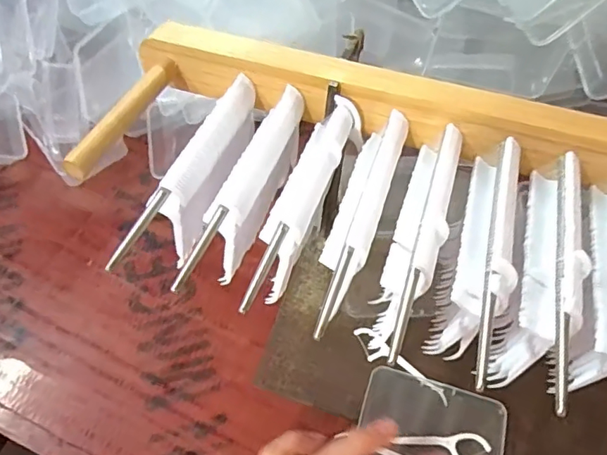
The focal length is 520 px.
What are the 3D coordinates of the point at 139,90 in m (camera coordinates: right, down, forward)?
(-0.082, -0.069, 0.259)

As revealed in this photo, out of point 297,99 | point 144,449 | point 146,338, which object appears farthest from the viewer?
point 146,338

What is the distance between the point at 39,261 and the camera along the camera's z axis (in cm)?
39.0

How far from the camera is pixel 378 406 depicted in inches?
12.74

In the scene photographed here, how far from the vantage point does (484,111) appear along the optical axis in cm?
25.2

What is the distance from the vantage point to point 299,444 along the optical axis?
293 millimetres

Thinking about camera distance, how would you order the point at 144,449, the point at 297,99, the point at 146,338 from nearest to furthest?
1. the point at 297,99
2. the point at 144,449
3. the point at 146,338

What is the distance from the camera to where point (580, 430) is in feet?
1.069

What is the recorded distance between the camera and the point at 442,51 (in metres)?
0.403

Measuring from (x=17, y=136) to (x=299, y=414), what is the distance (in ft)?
1.083

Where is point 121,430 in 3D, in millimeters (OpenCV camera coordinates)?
(-116, 129, 328)

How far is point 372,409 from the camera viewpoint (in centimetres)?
32.2

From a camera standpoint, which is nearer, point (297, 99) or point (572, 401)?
point (297, 99)

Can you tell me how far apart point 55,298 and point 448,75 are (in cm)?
33.2

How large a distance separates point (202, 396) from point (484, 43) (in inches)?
13.38

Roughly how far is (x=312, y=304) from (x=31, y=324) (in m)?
0.200

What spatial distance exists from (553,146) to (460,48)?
186mm

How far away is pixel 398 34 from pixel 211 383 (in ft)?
0.983

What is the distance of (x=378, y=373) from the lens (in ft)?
1.100

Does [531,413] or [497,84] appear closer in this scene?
[531,413]

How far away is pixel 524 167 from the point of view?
10.25 inches

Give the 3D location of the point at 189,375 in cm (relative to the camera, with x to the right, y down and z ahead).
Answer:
(-7.6, 9.9, 34.6)

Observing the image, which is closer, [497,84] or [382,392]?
[382,392]
